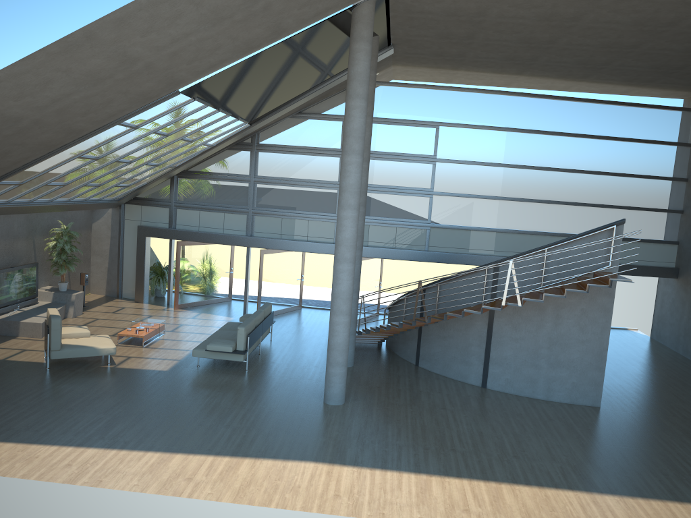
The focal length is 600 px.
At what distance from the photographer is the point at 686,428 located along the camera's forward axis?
10.7 metres

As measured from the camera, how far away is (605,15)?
1039cm

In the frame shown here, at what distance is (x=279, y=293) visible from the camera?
17.4m

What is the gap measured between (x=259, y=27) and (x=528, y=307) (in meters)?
7.08

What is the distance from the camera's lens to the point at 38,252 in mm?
15566

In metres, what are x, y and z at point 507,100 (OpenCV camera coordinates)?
(4.37, -4.28, 16.18)

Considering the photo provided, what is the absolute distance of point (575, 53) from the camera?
13.1 metres

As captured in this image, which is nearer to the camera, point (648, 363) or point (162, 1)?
point (162, 1)

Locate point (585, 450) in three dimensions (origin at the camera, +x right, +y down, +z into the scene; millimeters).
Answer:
(3781, 3026, 9431)

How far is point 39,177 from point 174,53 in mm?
4785

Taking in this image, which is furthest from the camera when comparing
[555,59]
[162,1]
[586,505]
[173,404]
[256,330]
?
[555,59]

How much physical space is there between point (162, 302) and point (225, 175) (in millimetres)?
4370

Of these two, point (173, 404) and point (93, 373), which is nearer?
point (173, 404)

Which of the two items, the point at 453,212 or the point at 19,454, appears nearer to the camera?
the point at 19,454

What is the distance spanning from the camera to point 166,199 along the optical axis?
57.2 feet

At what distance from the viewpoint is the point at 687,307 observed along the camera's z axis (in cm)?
1623

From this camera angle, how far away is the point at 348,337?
1053 cm

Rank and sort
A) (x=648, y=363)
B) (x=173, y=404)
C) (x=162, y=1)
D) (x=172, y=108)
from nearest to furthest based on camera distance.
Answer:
(x=162, y=1), (x=173, y=404), (x=172, y=108), (x=648, y=363)

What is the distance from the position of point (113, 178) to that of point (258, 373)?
20.1ft

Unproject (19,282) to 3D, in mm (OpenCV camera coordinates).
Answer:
(-7752, 553, 14218)

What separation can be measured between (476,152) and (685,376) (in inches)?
297

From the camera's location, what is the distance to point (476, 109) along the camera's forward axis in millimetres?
16162

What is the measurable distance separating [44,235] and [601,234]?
13519mm
